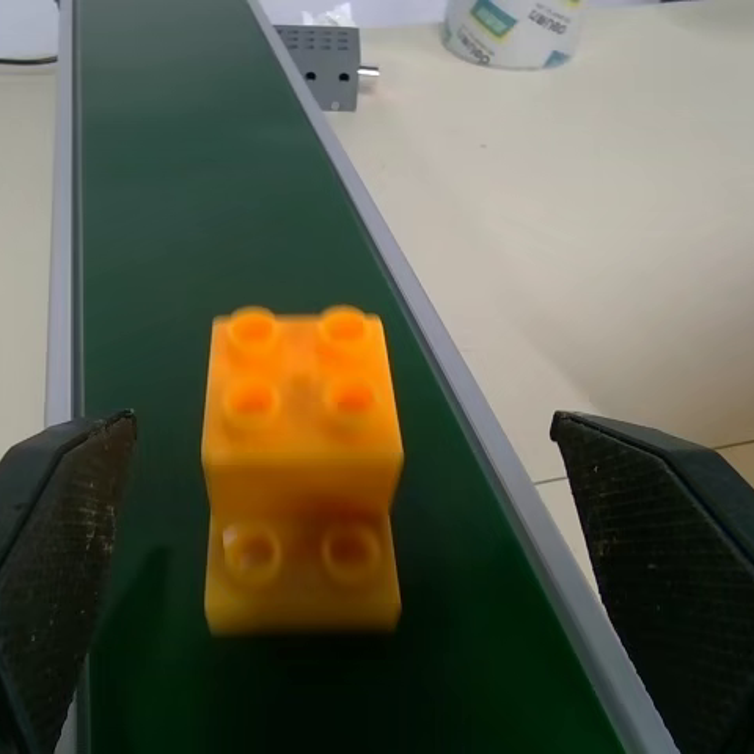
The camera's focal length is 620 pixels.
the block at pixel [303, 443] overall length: 5 centimetres
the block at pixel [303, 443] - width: 3 centimetres
